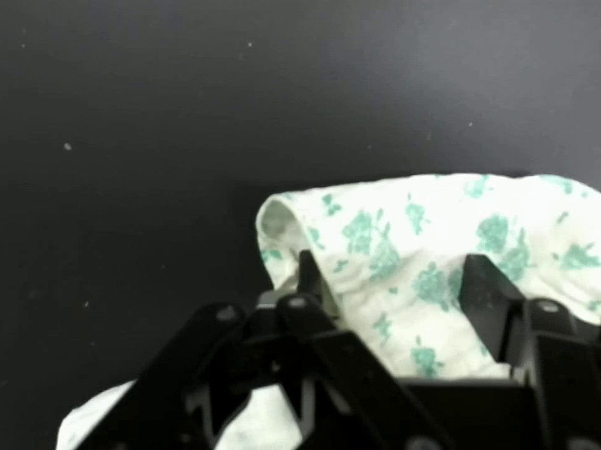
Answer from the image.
Measured from the camera, the point at (x=171, y=40) is 16.1 cm away.
Taking depth into account, the point at (x=25, y=109) and the point at (x=272, y=162) are 9.0 cm apart.
Relative to the camera, the point at (x=83, y=220) sits at a depth of 17.5 cm.
The point at (x=25, y=109) lies at roughly 16.7 cm from the camera.
A string stretched from the point at (x=38, y=380) to the point at (x=171, y=40) would measure 14.4 cm.
